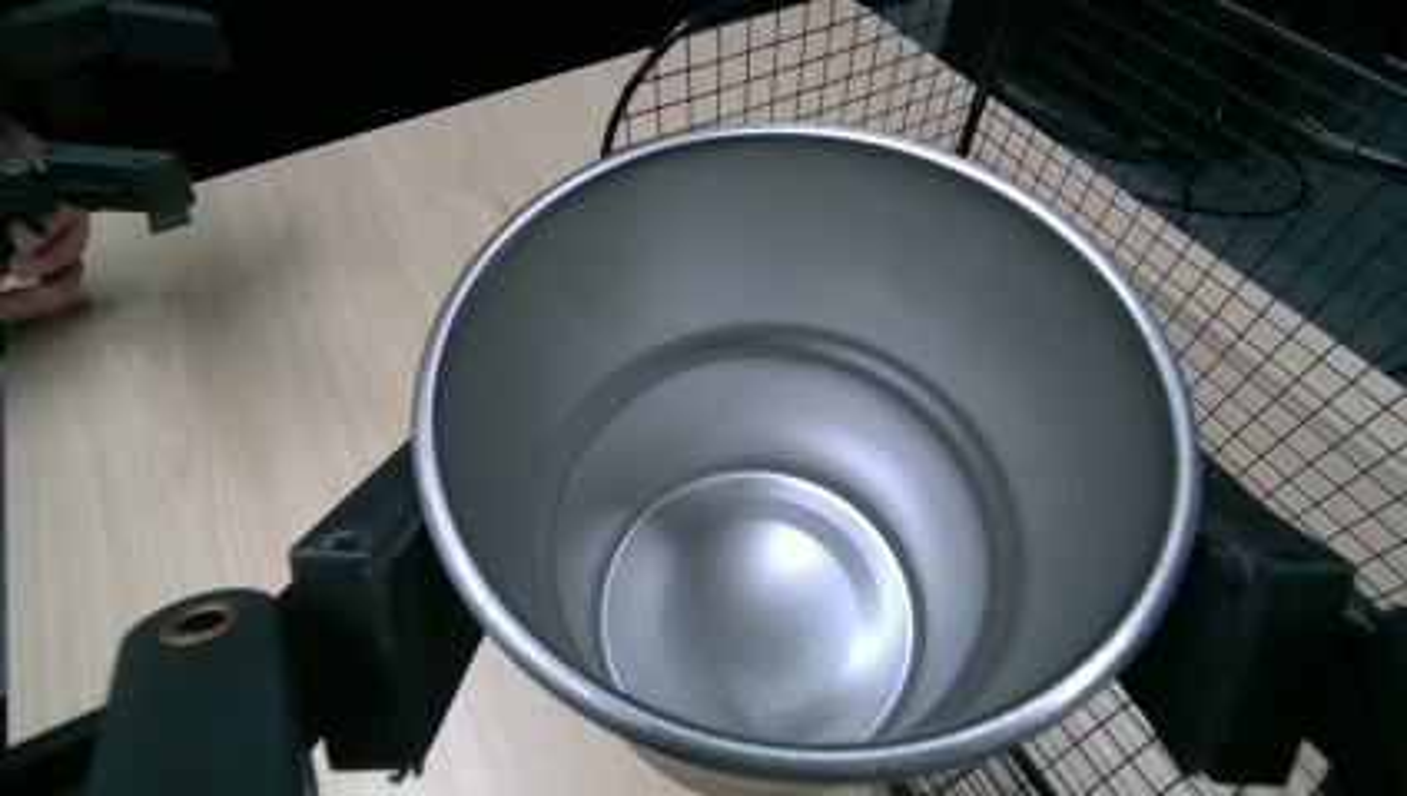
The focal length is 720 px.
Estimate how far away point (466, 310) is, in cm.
7.2
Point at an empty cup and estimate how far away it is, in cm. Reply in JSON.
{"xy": [798, 499], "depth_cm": 12.1}
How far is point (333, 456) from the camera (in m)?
0.332
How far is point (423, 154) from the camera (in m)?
0.464
